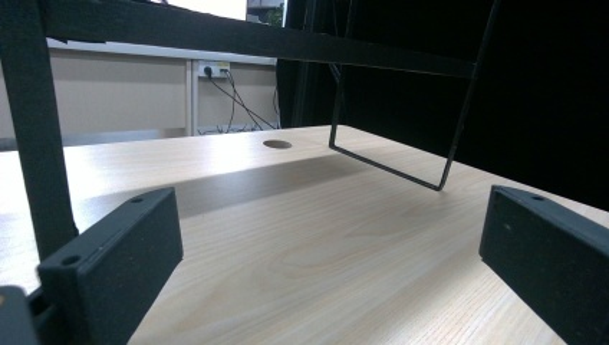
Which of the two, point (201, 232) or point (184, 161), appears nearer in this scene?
point (201, 232)

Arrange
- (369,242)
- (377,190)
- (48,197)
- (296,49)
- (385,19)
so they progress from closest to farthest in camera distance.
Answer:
1. (48,197)
2. (296,49)
3. (369,242)
4. (377,190)
5. (385,19)

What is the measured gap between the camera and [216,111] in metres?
1.785

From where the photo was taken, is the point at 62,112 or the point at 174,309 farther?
the point at 62,112

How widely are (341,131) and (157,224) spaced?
61.6 centimetres

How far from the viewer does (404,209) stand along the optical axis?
34.5cm

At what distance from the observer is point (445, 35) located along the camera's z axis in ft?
3.661

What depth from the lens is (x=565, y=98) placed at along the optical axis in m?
0.901

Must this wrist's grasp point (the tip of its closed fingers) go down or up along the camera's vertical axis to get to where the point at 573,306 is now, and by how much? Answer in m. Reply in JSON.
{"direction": "down", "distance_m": 0.022}

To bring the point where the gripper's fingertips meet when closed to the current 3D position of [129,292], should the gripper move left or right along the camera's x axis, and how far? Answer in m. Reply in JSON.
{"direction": "left", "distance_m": 0.047}

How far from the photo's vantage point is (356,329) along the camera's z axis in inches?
7.14

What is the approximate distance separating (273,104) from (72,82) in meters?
1.062

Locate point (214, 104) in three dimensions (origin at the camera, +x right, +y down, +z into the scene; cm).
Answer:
(-50.7, -38.8, 176.0)

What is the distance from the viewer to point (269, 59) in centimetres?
187.8

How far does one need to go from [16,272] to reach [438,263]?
0.962ft

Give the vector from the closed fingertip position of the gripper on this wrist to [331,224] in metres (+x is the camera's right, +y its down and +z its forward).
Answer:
(0.015, 0.041, 0.179)

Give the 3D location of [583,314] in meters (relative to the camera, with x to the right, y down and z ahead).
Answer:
(0.059, 0.030, 0.066)

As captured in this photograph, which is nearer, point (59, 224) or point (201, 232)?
point (59, 224)

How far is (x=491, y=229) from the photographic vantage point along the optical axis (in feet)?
0.297

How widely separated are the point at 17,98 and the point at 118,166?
27.7 cm

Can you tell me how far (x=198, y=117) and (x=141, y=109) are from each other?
297 mm

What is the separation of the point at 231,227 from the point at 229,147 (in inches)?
9.04

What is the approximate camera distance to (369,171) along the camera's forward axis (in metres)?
0.453

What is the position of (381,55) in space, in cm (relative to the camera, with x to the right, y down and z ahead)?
(5.7, -8.8, 23.3)

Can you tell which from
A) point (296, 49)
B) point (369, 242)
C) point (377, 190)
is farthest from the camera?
point (377, 190)

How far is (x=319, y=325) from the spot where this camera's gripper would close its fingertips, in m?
0.106

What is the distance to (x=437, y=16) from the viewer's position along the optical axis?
112.9cm
